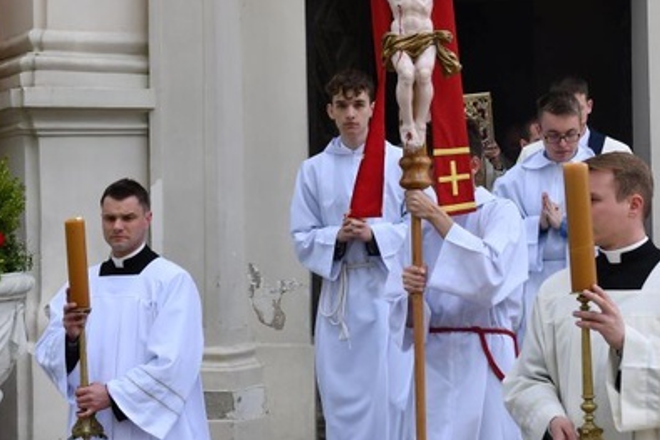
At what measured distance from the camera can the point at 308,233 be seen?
7.15m

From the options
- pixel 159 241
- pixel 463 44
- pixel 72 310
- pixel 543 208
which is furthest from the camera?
pixel 463 44

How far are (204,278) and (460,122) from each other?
3.16 m

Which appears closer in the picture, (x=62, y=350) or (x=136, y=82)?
(x=62, y=350)

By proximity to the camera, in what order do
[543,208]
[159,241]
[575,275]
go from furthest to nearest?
[159,241]
[543,208]
[575,275]

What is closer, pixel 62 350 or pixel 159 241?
pixel 62 350

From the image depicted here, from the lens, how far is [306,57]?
954 centimetres

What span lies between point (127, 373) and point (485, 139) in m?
3.83

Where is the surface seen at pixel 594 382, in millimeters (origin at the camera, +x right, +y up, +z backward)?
(717, -440, -4385)

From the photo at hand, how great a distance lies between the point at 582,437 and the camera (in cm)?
419

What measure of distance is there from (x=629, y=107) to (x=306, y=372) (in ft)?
18.6

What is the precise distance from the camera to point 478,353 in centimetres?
591

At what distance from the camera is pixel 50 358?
227 inches

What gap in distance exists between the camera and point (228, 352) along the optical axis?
873cm

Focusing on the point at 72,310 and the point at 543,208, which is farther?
the point at 543,208

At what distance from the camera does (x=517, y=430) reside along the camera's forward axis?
19.4 feet

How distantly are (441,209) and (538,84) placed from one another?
30.5ft

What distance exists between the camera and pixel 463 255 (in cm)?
567

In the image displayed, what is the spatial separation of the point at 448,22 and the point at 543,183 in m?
1.64

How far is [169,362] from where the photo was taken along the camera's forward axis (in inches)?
222

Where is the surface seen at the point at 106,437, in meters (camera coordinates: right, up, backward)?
(-0.78, -0.76, -5.64)

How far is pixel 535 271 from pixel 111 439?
250cm

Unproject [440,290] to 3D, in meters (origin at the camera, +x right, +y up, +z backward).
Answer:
(0.39, -0.25, -5.77)
